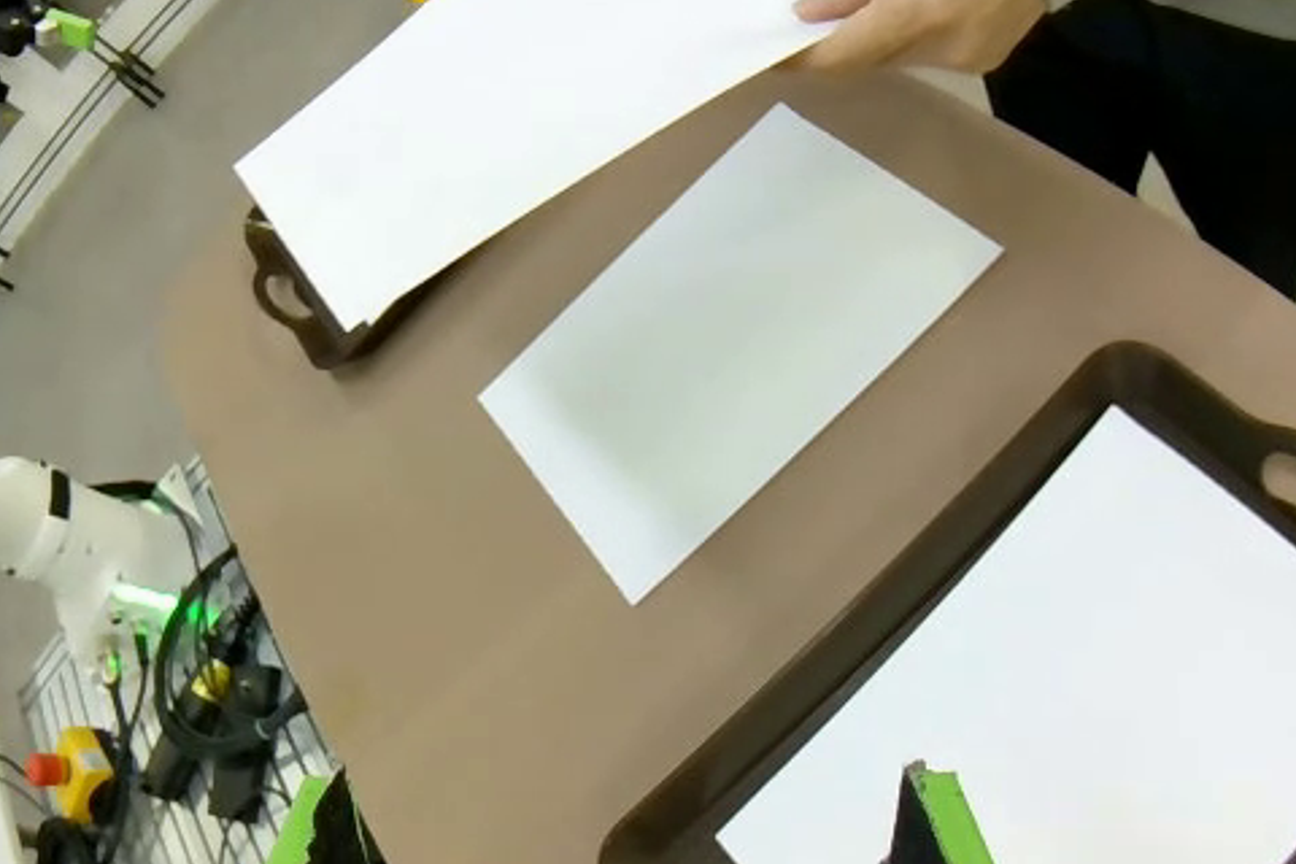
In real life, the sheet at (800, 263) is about 29.4 cm long.
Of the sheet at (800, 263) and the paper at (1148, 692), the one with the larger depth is the sheet.
